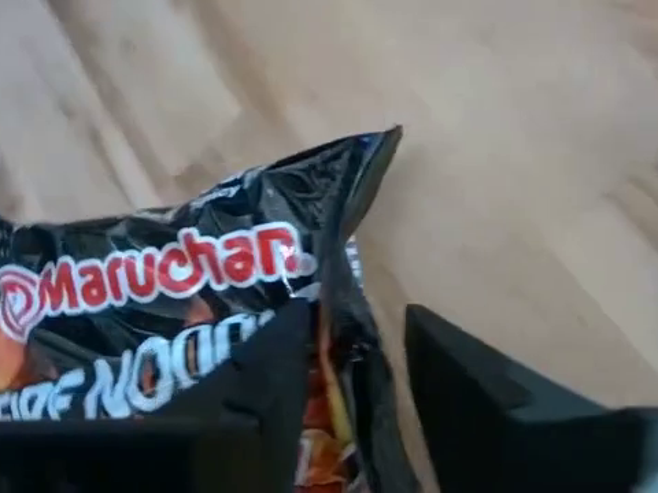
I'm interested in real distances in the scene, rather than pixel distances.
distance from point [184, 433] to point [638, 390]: 107 millimeters
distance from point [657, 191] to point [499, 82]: 45 millimeters
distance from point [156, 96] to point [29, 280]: 75 millimeters
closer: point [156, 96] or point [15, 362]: point [15, 362]
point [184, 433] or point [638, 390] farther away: point [638, 390]
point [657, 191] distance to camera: 103 millimeters
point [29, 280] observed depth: 122 millimeters
